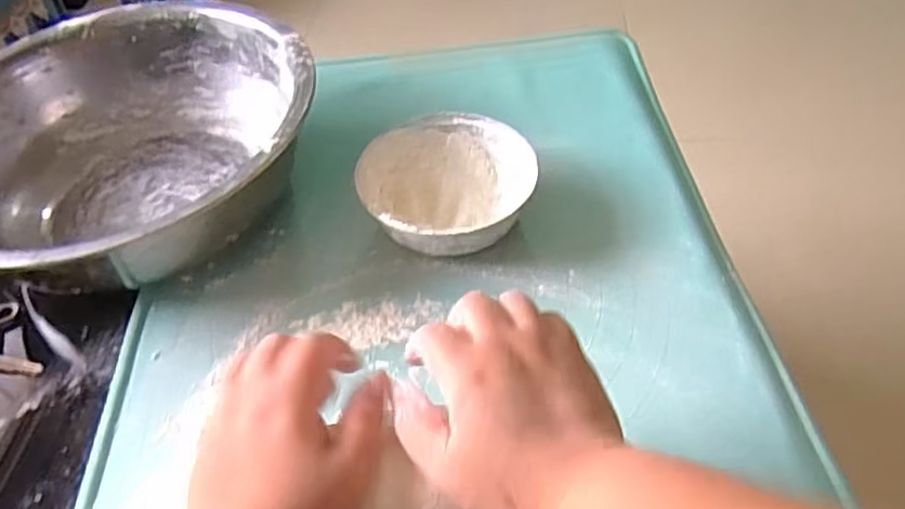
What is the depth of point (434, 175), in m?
0.55
